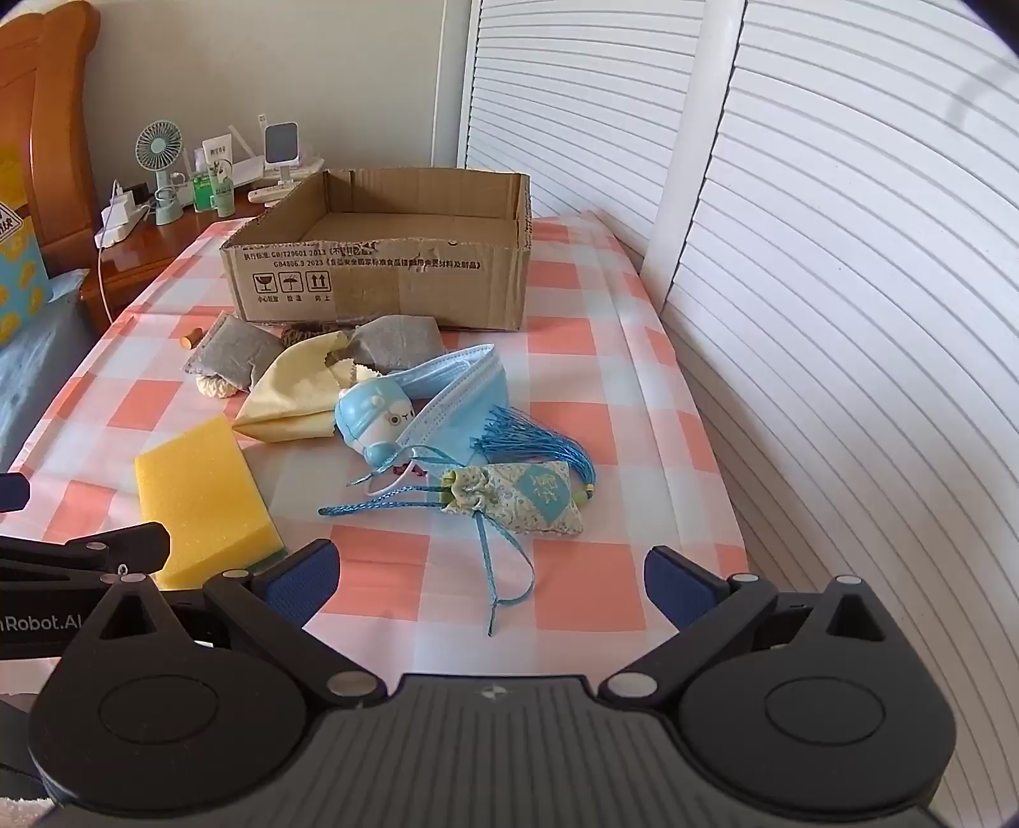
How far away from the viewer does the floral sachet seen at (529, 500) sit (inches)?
approx. 9.3 inches
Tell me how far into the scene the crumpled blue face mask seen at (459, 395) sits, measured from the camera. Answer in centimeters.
approx. 27.2 centimeters
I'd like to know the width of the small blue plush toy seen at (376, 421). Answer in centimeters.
approx. 4.4 centimeters
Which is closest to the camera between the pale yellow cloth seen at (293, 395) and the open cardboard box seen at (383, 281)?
the pale yellow cloth
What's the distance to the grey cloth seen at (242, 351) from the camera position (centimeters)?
approx. 30.8 centimeters
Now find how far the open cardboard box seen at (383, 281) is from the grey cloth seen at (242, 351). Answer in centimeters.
approx. 11.8 centimeters
